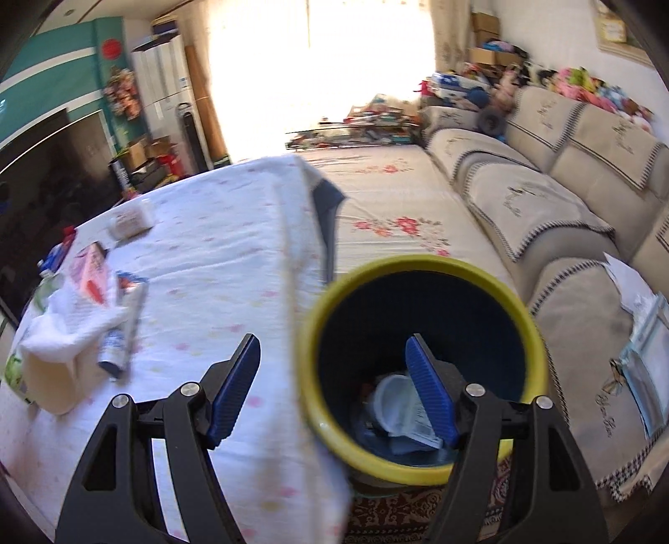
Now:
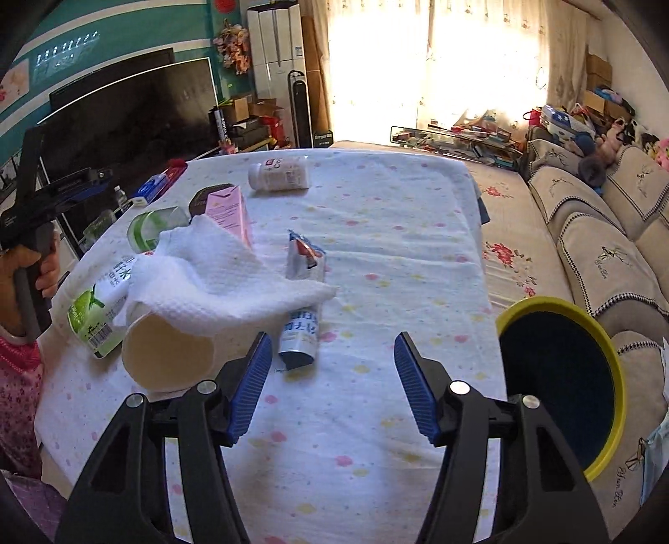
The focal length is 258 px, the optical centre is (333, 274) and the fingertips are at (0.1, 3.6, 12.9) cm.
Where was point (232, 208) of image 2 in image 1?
[83, 265]
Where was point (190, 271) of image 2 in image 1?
[60, 321]
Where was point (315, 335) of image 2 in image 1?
[119, 348]
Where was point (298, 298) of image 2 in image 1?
[106, 322]
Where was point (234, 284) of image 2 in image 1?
[78, 323]
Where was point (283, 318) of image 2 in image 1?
[101, 339]
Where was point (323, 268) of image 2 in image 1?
[141, 294]
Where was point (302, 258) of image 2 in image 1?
[122, 291]
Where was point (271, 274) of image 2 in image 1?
[100, 309]
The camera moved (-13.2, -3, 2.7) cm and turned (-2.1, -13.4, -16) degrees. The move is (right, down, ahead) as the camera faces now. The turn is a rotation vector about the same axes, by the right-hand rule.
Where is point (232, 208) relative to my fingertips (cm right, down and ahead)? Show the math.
In image 1: (83, 265)
Lens distortion: too large to triangulate
Estimated depth ≈ 22.9 cm
Right of the camera ≈ -9.7 cm
Down from the camera ≈ -6.3 cm
From the fingertips = (right, down, depth) − fingertips = (-9.7, -6.3, 22.9) − (0.1, 3.6, 12.9) = (-9.8, -9.9, 10.0) cm
Would the fingertips close on that exact spot? no
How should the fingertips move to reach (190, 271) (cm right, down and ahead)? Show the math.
In image 1: (60, 321)
Lens distortion: too large to triangulate
Estimated depth ≈ 16.7 cm
Right of the camera ≈ -10.3 cm
Down from the camera ≈ -0.2 cm
From the fingertips = (right, down, depth) − fingertips = (-10.3, -0.2, 16.7) − (0.1, 3.6, 12.9) = (-10.4, -3.8, 3.8) cm
Would the fingertips close on that exact spot? no
